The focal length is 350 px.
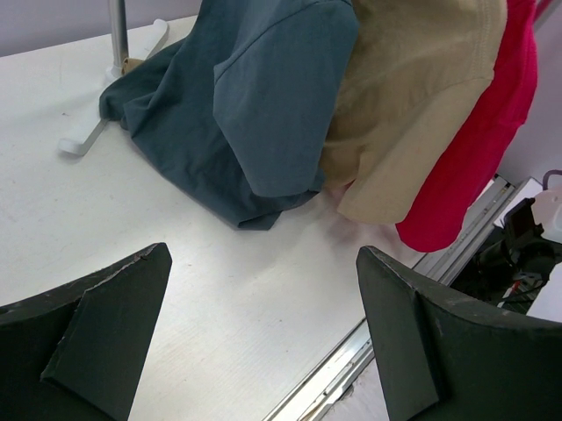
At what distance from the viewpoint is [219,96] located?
0.383 metres

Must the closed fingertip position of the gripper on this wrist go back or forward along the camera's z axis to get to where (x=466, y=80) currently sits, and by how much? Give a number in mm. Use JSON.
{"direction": "forward", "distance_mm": 172}

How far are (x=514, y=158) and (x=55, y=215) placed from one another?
839 millimetres

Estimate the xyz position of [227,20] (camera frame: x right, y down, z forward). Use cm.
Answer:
(-6.7, -28.0, 49.4)

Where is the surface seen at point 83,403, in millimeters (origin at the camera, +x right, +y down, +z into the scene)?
(-49, 48, 87)

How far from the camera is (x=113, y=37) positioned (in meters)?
0.523

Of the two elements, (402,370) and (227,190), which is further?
(227,190)

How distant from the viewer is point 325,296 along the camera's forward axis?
1.565 ft

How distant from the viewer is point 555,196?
41.4 centimetres

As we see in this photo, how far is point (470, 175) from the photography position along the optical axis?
1.310 feet

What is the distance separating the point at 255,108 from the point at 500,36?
0.232 m

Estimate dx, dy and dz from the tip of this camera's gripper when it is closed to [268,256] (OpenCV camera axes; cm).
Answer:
(-0.3, 4.4, 34.1)

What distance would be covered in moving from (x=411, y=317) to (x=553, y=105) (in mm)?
749

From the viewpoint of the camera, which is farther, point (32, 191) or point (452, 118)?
point (32, 191)

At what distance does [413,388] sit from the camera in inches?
3.52

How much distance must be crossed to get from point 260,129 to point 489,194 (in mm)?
551

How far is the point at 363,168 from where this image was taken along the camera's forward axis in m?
0.464

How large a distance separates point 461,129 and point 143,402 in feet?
1.504

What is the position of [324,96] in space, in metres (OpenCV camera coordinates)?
(0.050, -0.119, 0.346)

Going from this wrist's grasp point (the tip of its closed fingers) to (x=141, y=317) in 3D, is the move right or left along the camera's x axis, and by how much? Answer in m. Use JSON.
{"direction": "left", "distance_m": 0.042}

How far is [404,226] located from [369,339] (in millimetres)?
166

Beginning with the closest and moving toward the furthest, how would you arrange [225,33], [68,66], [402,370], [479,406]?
[479,406], [402,370], [225,33], [68,66]

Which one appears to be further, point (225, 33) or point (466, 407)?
point (225, 33)

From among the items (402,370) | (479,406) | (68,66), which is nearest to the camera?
(479,406)

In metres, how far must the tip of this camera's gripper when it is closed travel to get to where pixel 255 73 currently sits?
0.247

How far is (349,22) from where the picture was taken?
1.034 ft

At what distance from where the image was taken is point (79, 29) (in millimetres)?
648
